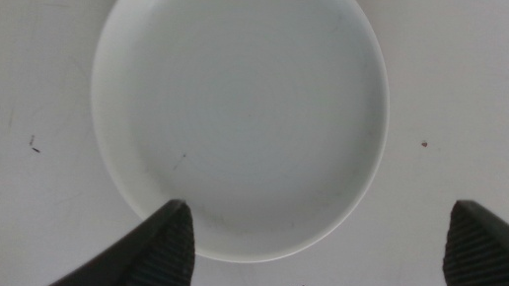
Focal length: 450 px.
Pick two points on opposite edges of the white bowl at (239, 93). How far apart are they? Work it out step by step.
True size ≈ 17.3 cm
Opposite edges: (110, 13), (370, 181)
Size in pixels = √((370 - 110)² + (181 - 13)²) = 310 px
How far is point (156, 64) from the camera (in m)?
0.27
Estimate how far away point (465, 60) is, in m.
0.26
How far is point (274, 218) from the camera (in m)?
0.27
